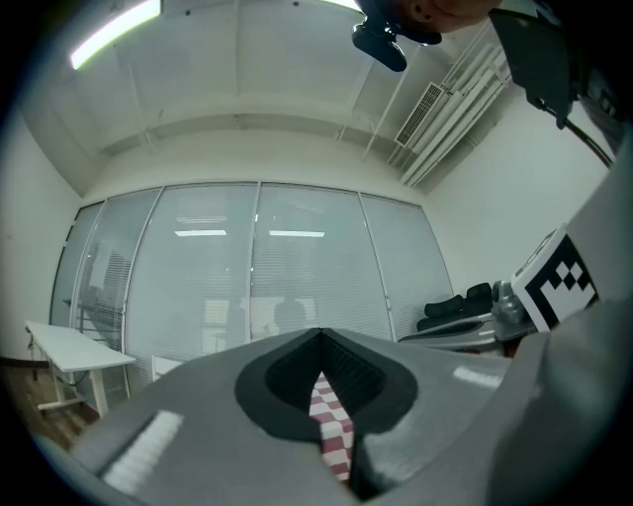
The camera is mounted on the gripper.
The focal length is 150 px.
Which of the two, the surface at column 355, row 133 or the surface at column 240, row 149, is further from the camera? Tell me briefly.
That's the surface at column 355, row 133.
How do the surface at column 241, row 328 and the surface at column 231, row 149 compare, which is closer to the camera? Tell me briefly.
The surface at column 241, row 328 is closer.
Give me the direct distance from the surface at column 355, row 133 to the surface at column 231, row 149. Report lengths in meters. Tell me briefly.
approx 1.74 m
does the surface at column 363, row 301 sit further than 2 m away from the lens
No.
